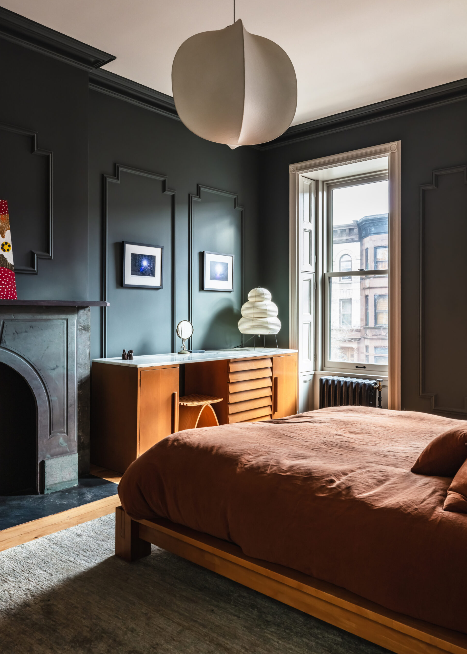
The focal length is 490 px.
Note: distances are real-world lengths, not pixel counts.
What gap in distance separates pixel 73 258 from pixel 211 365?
1.33m

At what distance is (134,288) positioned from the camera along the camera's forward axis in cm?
392

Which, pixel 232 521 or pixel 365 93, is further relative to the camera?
pixel 365 93

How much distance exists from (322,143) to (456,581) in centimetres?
425

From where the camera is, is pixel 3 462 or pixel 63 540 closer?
pixel 63 540

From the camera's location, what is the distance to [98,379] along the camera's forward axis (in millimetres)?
3526

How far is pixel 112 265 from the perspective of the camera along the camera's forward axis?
12.4ft

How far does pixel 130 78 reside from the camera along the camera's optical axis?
3.76 metres

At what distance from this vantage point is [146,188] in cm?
401

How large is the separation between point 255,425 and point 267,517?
2.62 ft

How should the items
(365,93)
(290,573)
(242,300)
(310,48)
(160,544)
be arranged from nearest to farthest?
1. (290,573)
2. (160,544)
3. (310,48)
4. (365,93)
5. (242,300)

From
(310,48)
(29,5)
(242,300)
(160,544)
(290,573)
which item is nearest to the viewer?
(290,573)

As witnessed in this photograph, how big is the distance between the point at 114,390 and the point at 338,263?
2.64 m

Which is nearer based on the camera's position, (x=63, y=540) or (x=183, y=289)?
(x=63, y=540)

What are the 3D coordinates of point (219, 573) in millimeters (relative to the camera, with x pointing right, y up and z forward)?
(-50, -886, 1771)

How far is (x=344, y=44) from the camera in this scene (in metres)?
3.33

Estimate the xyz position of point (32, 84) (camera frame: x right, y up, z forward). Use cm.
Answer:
(-128, 155, 314)

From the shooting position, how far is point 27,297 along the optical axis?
311 centimetres

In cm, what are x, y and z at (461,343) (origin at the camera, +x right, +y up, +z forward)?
(180, -13, 387)

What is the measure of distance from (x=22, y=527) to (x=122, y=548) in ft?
2.32

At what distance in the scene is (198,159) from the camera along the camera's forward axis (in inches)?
175

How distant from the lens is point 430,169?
4030 millimetres

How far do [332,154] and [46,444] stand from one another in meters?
3.53
